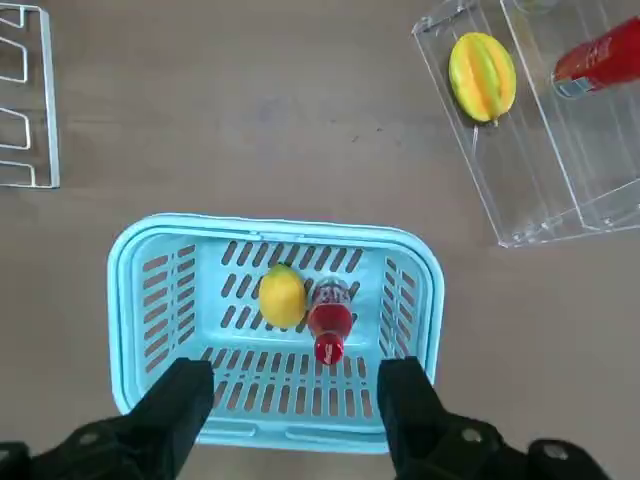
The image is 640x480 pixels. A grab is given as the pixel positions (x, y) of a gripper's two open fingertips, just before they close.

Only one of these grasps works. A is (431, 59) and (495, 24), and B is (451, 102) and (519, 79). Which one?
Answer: B

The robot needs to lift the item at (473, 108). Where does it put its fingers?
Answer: [[448, 96], [515, 57]]

